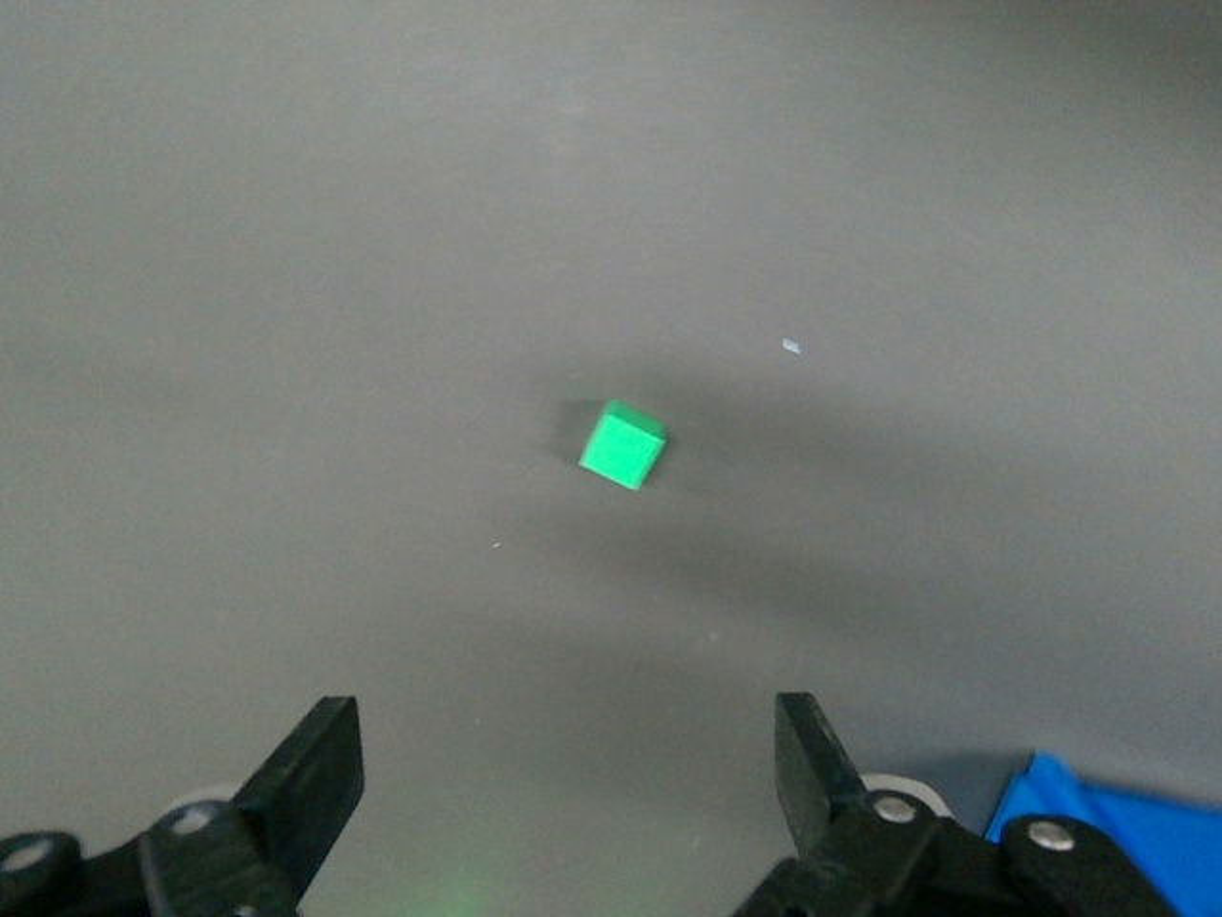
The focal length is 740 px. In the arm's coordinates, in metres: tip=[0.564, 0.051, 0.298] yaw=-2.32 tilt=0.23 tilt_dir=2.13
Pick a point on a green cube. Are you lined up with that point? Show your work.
Green cube: pixel (625, 444)
Going straight down, the gripper lands at: (627, 426)
Gap right in the picture ≈ -0.002 m
Gap up in the picture ≈ -0.010 m
Picture right, in the arm's axes = (cos(yaw), sin(yaw)) = (cos(-2.32), sin(-2.32)) = (-0.681, -0.732)
Picture up, in the arm's axes = (-sin(yaw), cos(yaw)) = (0.732, -0.681)
Move = gap right · picture right + gap up · picture up = -0.002 · (-0.681, -0.732) + (-0.010) · (0.732, -0.681) = (-0.006, 0.008) m
New position = tip + move = (0.564, 0.051) + (-0.006, 0.008) = (0.558, 0.059) m
Distance to move = √((-0.006)² + 0.008²) = 0.010 m
Lined up (within 0.02 m)? 0.010 < 0.02, so yes
